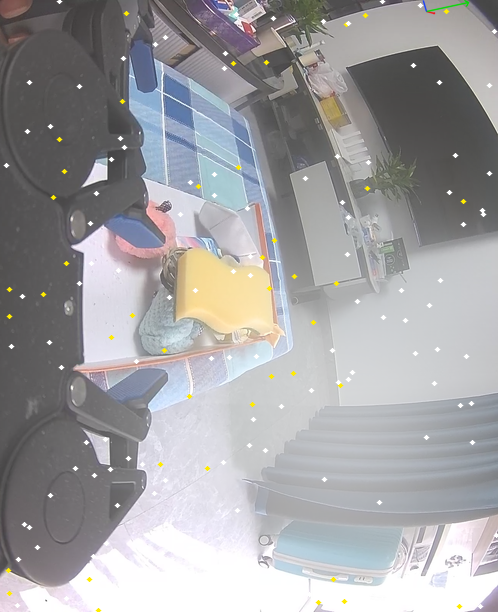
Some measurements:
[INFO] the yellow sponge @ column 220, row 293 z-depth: 10.3 inches.
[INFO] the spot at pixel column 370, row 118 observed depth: 55.5 inches.
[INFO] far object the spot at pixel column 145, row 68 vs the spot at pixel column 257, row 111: The spot at pixel column 257, row 111.
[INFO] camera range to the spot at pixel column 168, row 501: 27.6 inches.
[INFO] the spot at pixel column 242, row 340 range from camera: 14.9 inches.
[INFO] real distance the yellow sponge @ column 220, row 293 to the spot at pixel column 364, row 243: 50.1 inches.
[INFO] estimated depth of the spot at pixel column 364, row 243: 50.8 inches.
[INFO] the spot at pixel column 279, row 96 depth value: 55.7 inches.
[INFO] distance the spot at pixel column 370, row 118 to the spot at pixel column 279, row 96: 24.4 inches.
